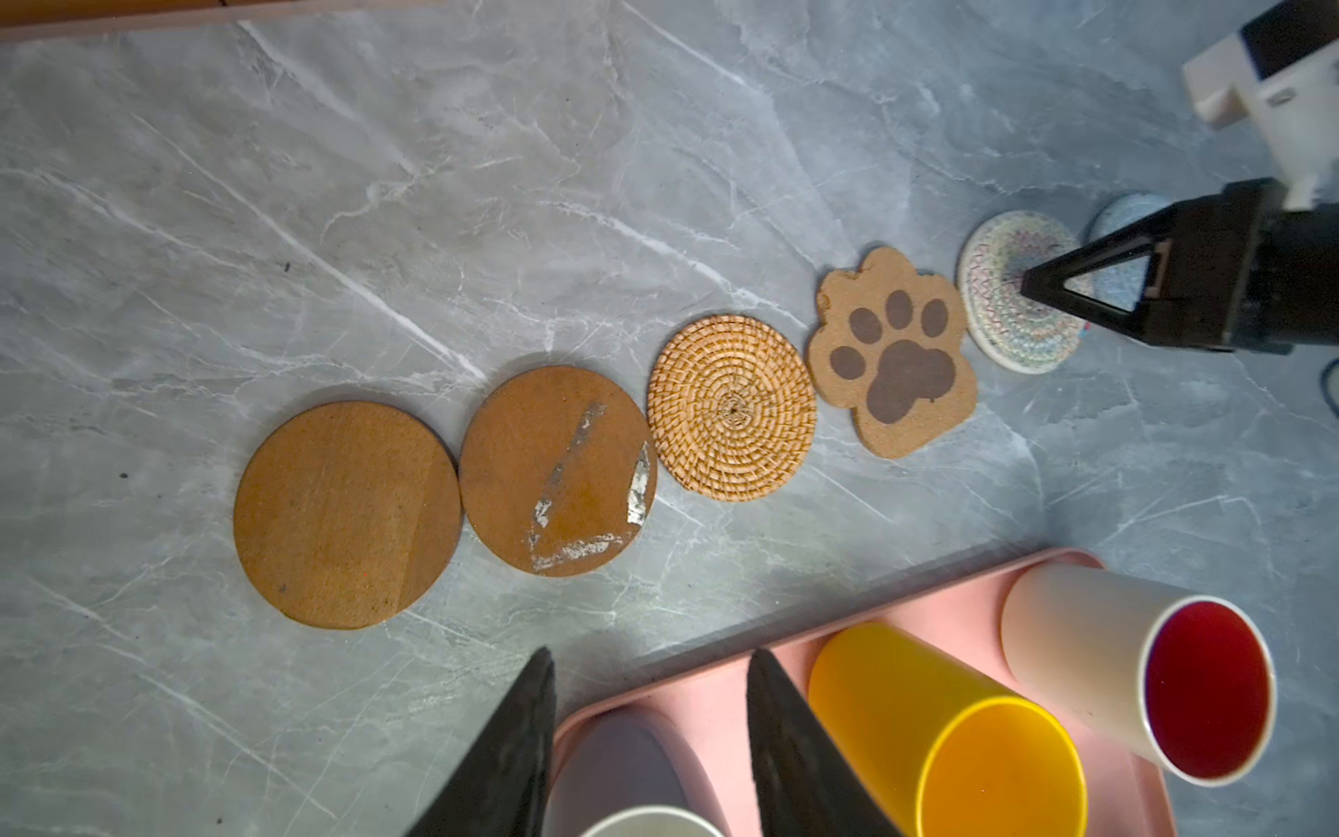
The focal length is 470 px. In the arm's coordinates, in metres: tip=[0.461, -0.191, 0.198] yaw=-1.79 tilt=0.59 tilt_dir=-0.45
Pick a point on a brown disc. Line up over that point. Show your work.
Brown disc: at (346, 513)
Spot straight below the gripper: (601, 543)
Error right in the image ≈ -0.132 m
Error up in the image ≈ 0.018 m
Image right, in the arm's axes = (cos(yaw), sin(yaw)) = (cos(-1.79), sin(-1.79)) = (-0.217, -0.976)
Image up, in the arm's axes = (-sin(yaw), cos(yaw)) = (0.976, -0.217)
Move = error right × image right + error up × image up = -0.132 × (-0.217, -0.976) + 0.018 × (0.976, -0.217) = (0.046, 0.125) m
New position = tip + move = (0.461, -0.191) + (0.046, 0.125) = (0.507, -0.066) m
Length of the move = √(0.046² + 0.125²) = 0.133 m
Already lined up (within 0.02 m)? 0.133 ≥ 0.02, so no
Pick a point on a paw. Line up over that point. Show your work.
Paw: at (890, 367)
Spot straight below the gripper: (601, 543)
Error right in the image ≈ 0.184 m
Error up in the image ≈ 0.099 m
Image right, in the arm's axes = (cos(yaw), sin(yaw)) = (cos(-1.79), sin(-1.79)) = (-0.217, -0.976)
Image up, in the arm's axes = (-sin(yaw), cos(yaw)) = (0.976, -0.217)
Move = error right × image right + error up × image up = 0.184 × (-0.217, -0.976) + 0.099 × (0.976, -0.217) = (0.057, -0.201) m
New position = tip + move = (0.461, -0.191) + (0.057, -0.201) = (0.518, -0.392) m
Length of the move = √(0.057² + (-0.201)²) = 0.209 m
Already lined up (within 0.02 m)? 0.209 ≥ 0.02, so no
